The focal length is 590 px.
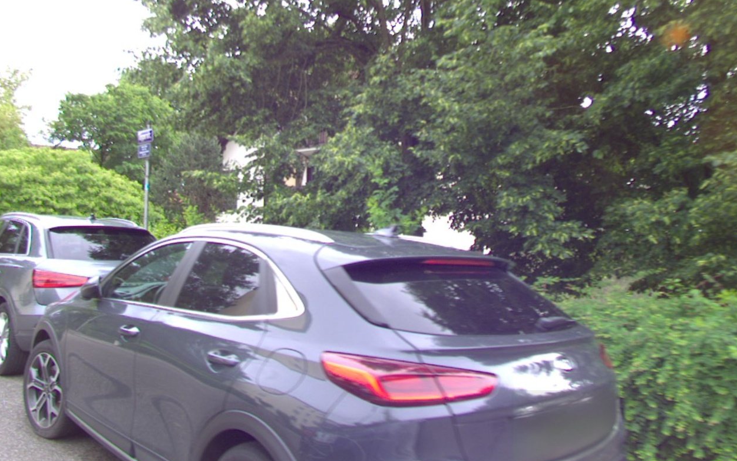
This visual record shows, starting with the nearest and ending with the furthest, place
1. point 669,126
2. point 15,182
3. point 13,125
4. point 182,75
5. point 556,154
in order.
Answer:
point 556,154 → point 669,126 → point 182,75 → point 15,182 → point 13,125

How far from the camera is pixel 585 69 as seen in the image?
255 inches

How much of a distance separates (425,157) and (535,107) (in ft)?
6.03

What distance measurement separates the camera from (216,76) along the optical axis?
7.70 meters

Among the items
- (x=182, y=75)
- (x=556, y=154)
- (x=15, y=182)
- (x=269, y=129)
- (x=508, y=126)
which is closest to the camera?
(x=556, y=154)

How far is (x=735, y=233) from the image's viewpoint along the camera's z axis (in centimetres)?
513

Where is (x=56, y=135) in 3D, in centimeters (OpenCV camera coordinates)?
(-2071, -614, 3807)

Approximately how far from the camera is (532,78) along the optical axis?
6690mm

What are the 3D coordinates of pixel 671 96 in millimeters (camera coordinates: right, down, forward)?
(2775, -1193, 5444)

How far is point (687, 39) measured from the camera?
18.8ft

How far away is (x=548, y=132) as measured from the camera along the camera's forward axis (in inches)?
234

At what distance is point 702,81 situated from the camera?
541 cm

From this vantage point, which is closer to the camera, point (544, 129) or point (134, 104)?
point (544, 129)

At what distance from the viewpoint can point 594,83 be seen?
678cm

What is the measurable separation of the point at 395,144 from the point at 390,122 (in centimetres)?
35

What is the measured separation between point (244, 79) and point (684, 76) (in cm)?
517

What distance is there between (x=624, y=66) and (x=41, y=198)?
60.4ft

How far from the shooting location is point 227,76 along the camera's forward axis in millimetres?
7752

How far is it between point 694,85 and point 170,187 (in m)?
21.7

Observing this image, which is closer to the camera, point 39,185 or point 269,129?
point 269,129

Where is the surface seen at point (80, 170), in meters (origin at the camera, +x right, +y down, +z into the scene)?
(-10.22, -2.09, 20.47)

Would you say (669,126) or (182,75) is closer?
(669,126)

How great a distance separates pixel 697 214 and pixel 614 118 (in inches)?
52.4
